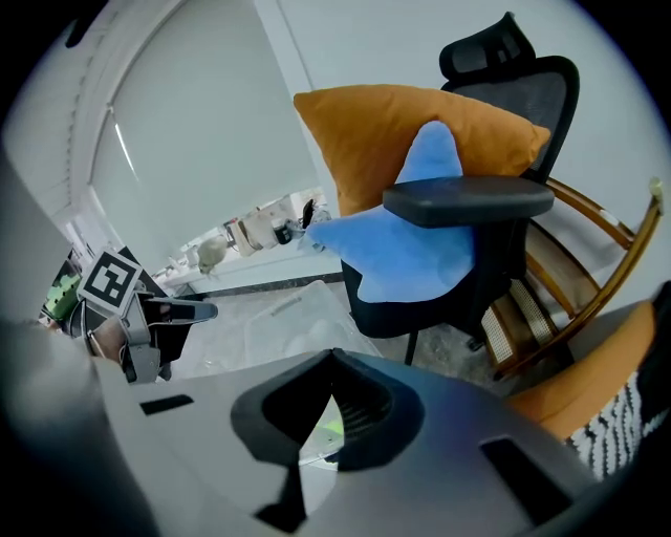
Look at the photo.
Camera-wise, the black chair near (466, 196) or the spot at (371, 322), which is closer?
The black chair near (466, 196).
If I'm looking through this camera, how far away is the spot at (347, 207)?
Approx. 31.3 centimetres.
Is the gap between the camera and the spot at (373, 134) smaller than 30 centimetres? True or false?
True.
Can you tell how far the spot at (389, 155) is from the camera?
Approx. 16.9 centimetres.
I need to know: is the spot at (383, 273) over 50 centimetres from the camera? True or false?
False.
